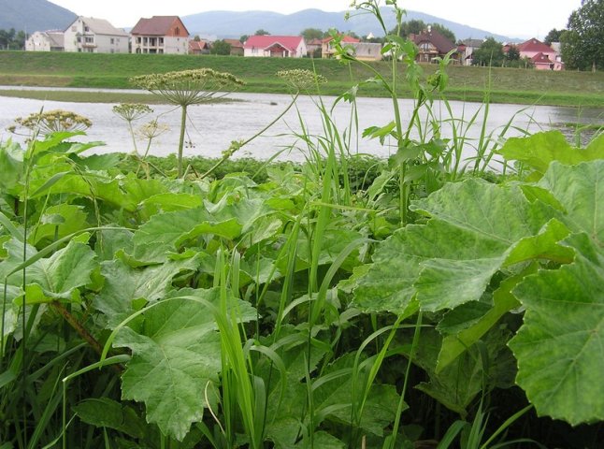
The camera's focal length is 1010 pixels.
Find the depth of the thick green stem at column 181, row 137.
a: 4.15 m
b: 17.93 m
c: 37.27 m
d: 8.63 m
a

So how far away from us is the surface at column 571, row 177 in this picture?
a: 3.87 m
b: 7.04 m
a

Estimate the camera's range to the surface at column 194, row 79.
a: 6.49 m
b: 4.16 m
b

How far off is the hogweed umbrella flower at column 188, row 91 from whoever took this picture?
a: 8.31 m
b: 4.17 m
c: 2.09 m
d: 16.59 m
b

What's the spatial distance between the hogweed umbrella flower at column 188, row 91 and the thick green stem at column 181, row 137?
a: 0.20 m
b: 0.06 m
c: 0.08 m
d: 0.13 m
a

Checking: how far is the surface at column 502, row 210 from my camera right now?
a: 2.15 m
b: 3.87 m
b

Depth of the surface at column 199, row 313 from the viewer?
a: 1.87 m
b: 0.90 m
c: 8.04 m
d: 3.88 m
d

